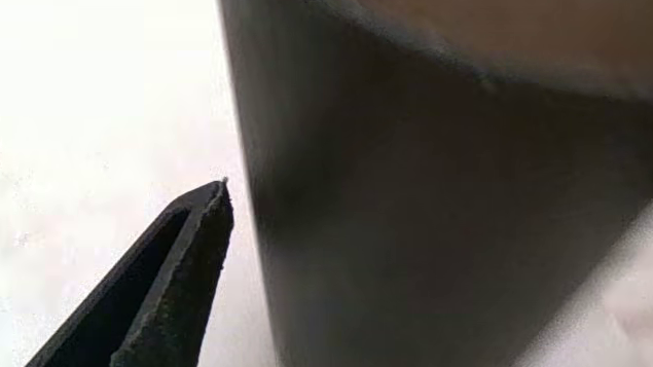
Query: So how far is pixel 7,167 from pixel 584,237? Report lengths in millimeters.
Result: 166
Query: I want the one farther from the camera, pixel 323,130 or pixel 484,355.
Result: pixel 484,355
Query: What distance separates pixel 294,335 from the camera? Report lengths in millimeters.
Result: 137
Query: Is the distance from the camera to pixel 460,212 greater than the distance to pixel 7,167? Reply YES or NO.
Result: NO
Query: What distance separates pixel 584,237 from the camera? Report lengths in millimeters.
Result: 88
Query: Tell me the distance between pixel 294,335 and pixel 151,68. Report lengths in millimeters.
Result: 129
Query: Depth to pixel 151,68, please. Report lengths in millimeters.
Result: 234
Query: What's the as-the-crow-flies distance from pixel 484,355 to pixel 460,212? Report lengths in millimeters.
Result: 44
